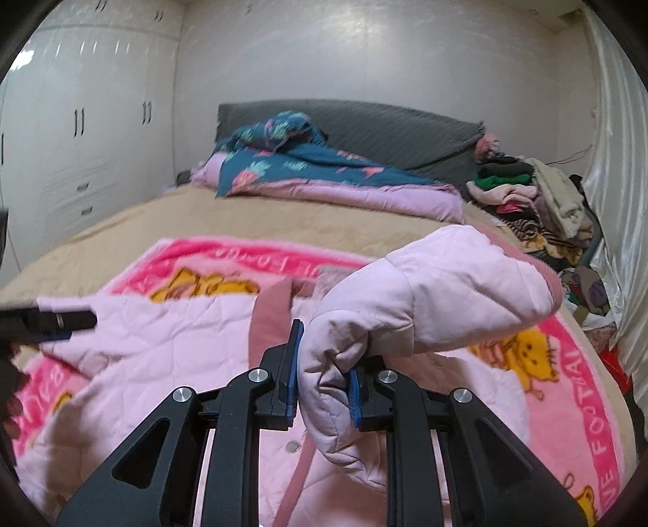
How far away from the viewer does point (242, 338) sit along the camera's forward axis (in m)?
0.317

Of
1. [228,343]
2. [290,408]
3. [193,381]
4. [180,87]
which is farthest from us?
[180,87]

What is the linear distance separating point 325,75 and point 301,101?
1.074ft

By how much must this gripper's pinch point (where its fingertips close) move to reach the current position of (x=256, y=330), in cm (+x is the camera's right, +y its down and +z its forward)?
(-9.3, 5.3, 19.6)

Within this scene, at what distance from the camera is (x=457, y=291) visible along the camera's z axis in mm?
86

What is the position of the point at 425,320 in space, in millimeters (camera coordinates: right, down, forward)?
(38, 20, 86)

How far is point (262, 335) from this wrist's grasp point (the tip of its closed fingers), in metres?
0.215

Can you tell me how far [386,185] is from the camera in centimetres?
109.2

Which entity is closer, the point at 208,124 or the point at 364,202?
the point at 364,202

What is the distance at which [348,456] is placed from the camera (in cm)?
8.7

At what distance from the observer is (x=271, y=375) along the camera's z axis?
76 mm

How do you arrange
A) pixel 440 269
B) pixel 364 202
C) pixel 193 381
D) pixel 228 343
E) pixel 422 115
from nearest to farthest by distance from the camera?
1. pixel 440 269
2. pixel 193 381
3. pixel 228 343
4. pixel 364 202
5. pixel 422 115

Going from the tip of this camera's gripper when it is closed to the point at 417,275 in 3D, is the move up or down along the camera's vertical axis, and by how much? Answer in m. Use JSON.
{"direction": "up", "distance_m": 0.032}

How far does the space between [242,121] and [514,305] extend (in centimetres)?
215.1

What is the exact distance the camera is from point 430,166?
1.587m

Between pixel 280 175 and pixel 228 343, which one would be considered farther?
pixel 280 175

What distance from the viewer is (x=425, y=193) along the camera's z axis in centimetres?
102.9

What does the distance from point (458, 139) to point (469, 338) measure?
1.942 metres

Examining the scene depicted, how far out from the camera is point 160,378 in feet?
0.770

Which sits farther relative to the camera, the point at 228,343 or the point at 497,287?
the point at 228,343

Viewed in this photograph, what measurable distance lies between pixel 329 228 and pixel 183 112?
7.884ft

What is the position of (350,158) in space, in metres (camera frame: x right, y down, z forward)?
(0.148, -0.567, 1.236)

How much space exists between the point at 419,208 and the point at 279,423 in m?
1.083

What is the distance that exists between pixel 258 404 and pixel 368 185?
3.707 feet

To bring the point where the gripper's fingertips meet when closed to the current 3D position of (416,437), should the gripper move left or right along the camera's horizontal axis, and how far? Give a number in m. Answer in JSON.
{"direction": "right", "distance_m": 0.022}

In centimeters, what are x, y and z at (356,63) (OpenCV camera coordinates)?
(27.3, -164.7, 151.5)

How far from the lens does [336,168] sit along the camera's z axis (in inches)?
47.00
